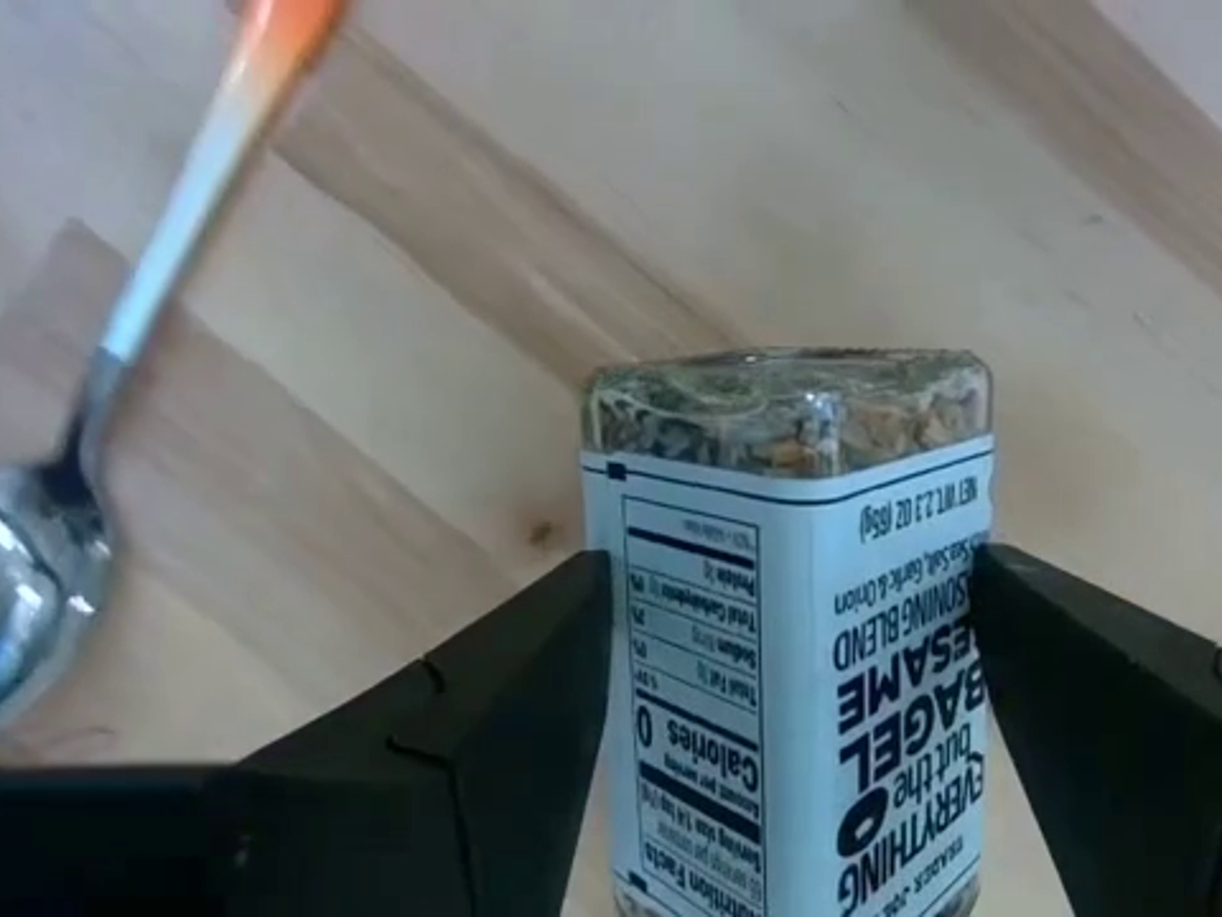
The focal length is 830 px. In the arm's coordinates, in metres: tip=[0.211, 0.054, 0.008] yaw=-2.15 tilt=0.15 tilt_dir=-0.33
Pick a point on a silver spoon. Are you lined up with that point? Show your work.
Silver spoon: at (19, 543)
Where the gripper would land: (811, 593)
Error right in the image ~ -0.122 m
Error up in the image ~ 0.000 m
Image right, in the arm's axes = (cos(yaw), sin(yaw)) = (cos(-2.15), sin(-2.15)) = (-0.547, -0.837)
Image up, in the arm's axes = (-sin(yaw), cos(yaw)) = (0.837, -0.547)
Move = error right * image right + error up * image up = -0.122 * (-0.547, -0.837) + 0.000 * (0.837, -0.547) = (0.067, 0.102) m
Goal = tip + move = (0.211, 0.054) + (0.067, 0.102) = (0.278, 0.156) m
Length of the move = sqrt(0.067**2 + 0.102**2) = 0.122 m
Lined up (within 0.02 m)? 0.122 >= 0.02, so no
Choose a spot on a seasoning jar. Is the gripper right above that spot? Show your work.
Seasoning jar: at (790, 462)
Where the gripper would land: (811, 593)
Error right in the image ~ -0.004 m
Error up in the image ~ 0.023 m
Image right, in the arm's axes = (cos(yaw), sin(yaw)) = (cos(-2.15), sin(-2.15)) = (-0.547, -0.837)
Image up, in the arm's axes = (-sin(yaw), cos(yaw)) = (0.837, -0.547)
Move = error right * image right + error up * image up = -0.004 * (-0.547, -0.837) + 0.023 * (0.837, -0.547) = (0.021, -0.009) m
Goal = tip + move = (0.211, 0.054) + (0.021, -0.009) = (0.232, 0.045) m
Length of the move = sqrt(0.021**2 + (-0.009)**2) = 0.023 m
Lined up (within 0.02 m)? 0.023 >= 0.02, so no
